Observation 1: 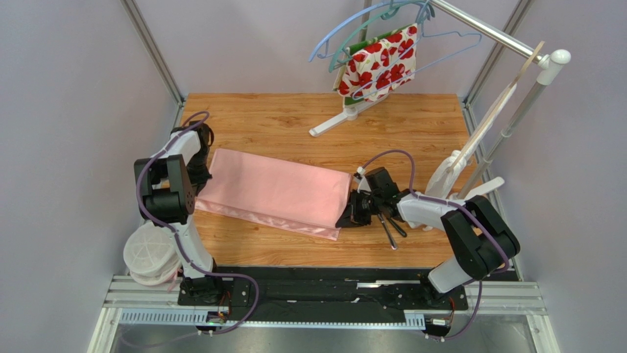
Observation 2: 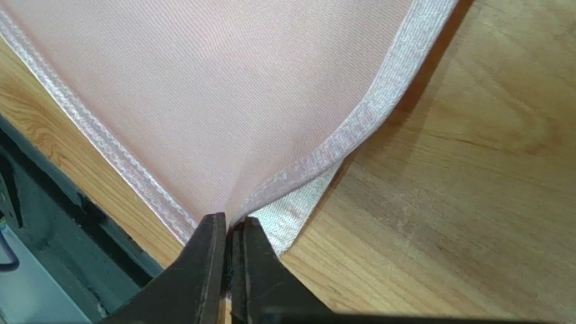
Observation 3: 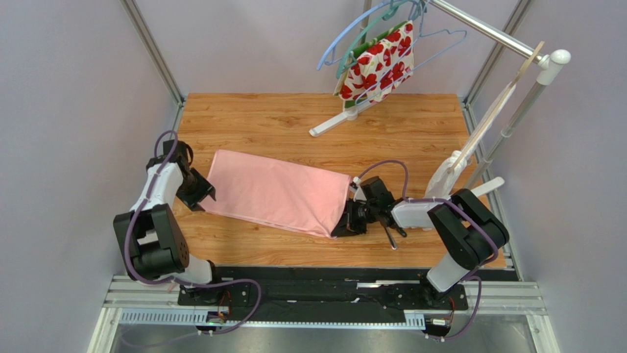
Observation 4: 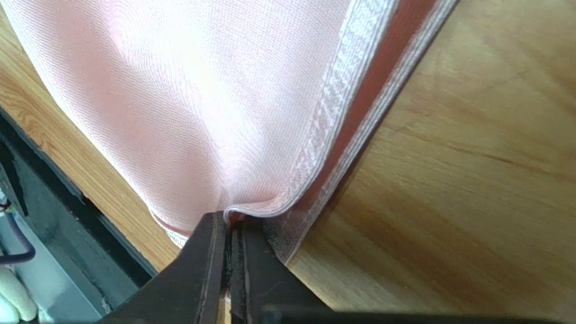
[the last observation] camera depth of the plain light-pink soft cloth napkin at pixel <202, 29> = 12.1 centimeters.
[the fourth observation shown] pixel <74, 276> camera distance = 39.4 centimeters.
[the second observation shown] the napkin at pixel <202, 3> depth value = 15.5 centimeters.
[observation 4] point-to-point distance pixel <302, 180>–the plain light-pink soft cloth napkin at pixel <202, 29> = 4.1 centimeters.
